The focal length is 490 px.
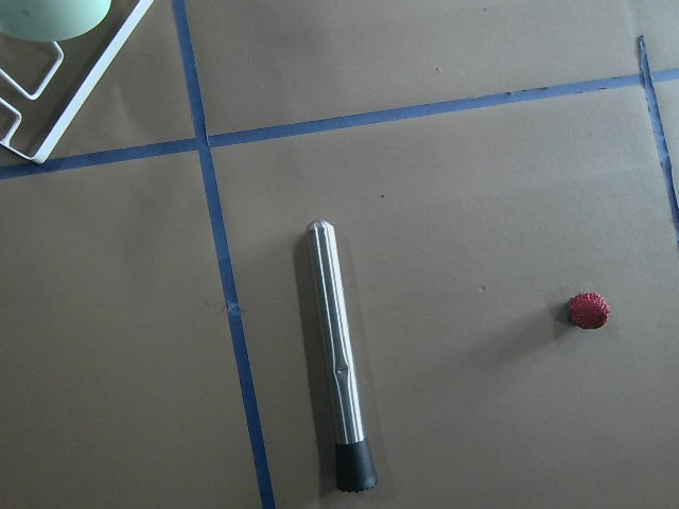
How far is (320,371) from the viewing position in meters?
0.395

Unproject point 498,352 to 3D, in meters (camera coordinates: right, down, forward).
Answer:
(0.132, 0.080, 0.414)

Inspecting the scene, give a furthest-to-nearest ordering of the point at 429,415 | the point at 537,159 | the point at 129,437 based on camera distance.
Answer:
the point at 537,159, the point at 429,415, the point at 129,437

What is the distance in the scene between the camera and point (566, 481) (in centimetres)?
41.4

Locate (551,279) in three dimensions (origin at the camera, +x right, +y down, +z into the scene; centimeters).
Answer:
(18.1, 1.9, 42.4)

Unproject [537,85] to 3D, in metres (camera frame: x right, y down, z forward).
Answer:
(0.174, -0.152, 0.435)

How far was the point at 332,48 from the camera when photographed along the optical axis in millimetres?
414

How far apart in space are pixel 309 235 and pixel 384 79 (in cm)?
15.0

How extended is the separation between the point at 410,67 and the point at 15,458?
43.5 centimetres

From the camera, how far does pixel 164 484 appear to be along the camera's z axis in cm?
37.3

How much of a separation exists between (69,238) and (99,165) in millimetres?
60

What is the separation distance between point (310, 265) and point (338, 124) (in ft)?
0.395

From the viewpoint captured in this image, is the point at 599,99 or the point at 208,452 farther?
the point at 599,99

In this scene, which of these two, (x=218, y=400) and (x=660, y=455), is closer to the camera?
(x=218, y=400)

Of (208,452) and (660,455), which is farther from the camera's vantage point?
(660,455)

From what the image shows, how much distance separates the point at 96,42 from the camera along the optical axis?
1.266ft

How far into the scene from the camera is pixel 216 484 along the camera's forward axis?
37.8 cm

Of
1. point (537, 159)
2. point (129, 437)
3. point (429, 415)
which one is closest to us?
point (129, 437)

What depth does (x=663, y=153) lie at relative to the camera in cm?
44.7

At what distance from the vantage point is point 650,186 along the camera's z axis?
0.443 m

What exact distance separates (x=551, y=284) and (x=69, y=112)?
0.414 metres

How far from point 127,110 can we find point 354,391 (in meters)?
0.284

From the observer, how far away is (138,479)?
0.371 metres
